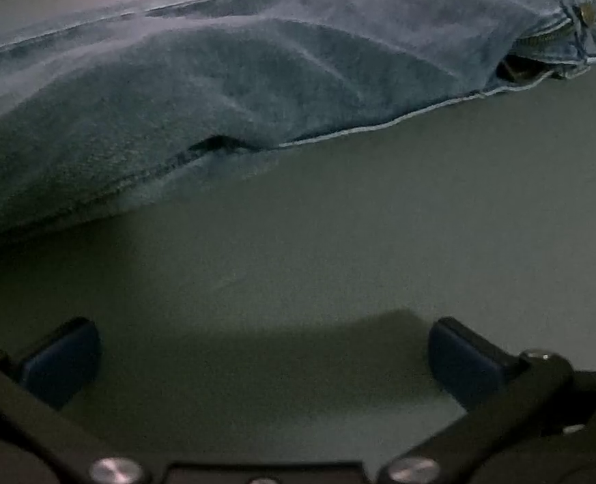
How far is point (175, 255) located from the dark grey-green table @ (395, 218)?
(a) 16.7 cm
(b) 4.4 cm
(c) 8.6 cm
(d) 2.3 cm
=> c
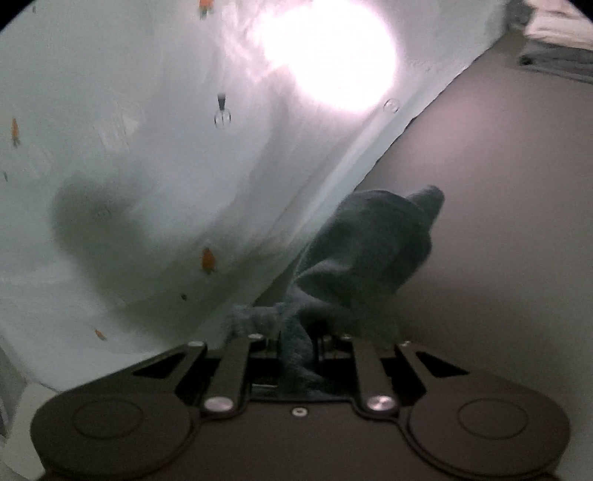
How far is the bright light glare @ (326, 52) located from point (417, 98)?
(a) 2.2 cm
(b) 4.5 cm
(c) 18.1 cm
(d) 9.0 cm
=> c
